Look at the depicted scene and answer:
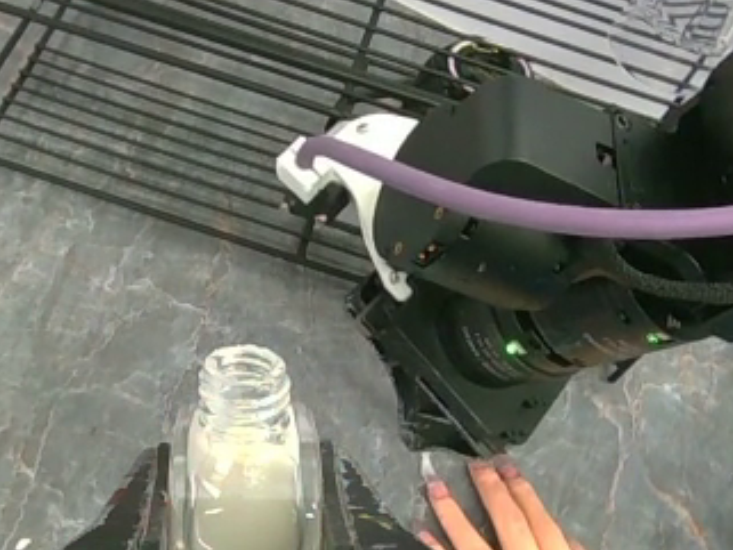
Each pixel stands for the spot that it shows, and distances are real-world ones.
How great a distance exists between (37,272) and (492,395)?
28.8 centimetres

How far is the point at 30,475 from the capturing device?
45.5cm

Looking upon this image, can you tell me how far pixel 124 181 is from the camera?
1.876ft

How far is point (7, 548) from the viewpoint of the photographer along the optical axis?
0.432 meters

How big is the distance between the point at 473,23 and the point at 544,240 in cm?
46.5

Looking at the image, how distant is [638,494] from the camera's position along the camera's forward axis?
0.538 meters

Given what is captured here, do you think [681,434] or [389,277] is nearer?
[389,277]

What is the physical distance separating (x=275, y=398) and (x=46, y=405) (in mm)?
397

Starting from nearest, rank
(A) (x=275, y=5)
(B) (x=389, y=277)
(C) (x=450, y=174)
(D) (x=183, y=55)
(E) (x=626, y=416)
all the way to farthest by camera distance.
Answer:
(C) (x=450, y=174), (B) (x=389, y=277), (E) (x=626, y=416), (D) (x=183, y=55), (A) (x=275, y=5)

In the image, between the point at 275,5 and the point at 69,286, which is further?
the point at 275,5

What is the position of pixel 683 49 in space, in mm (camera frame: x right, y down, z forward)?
(167, -119, 510)

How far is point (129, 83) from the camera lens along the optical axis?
2.026 ft

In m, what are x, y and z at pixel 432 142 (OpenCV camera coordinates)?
(0.020, -0.042, 0.297)

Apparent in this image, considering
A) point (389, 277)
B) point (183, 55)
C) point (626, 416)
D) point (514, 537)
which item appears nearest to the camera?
point (389, 277)

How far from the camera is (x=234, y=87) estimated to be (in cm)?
63.6

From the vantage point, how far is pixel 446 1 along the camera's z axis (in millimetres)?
726

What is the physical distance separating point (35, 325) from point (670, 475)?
15.29 inches

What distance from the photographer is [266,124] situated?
625 mm

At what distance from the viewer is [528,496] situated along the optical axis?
0.500 m

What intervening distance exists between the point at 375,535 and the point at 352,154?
21.2 cm

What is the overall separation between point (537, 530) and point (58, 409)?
0.888 feet

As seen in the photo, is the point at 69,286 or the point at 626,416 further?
the point at 626,416

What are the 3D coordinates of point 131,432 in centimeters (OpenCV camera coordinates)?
(-13.1, 8.7, 48.2)
